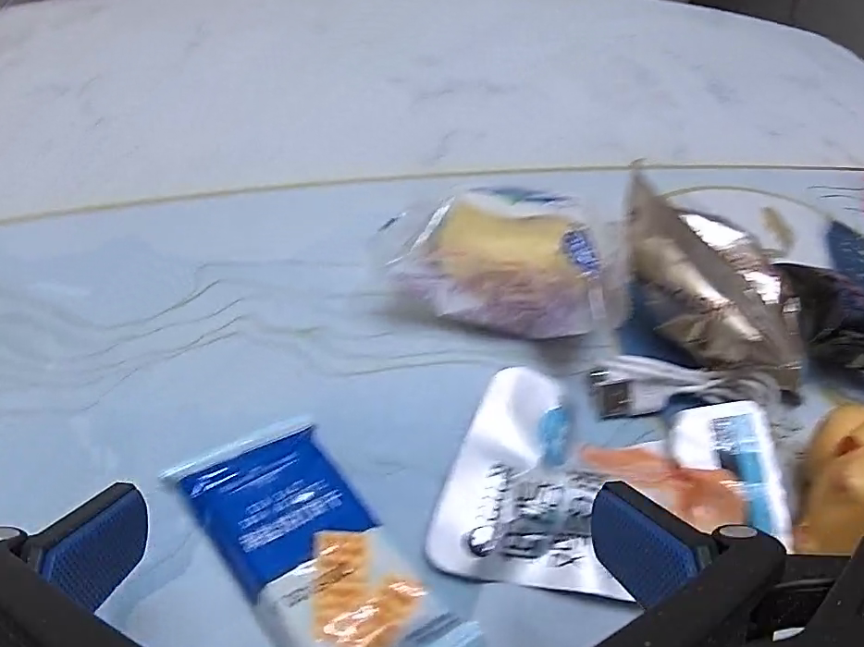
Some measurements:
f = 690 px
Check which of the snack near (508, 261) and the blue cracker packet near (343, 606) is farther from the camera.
The snack
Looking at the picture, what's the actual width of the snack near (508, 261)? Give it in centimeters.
5.1 centimeters
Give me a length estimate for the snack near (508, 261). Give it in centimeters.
7.6 centimeters
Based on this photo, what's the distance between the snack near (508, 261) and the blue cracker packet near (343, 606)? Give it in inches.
5.0 inches
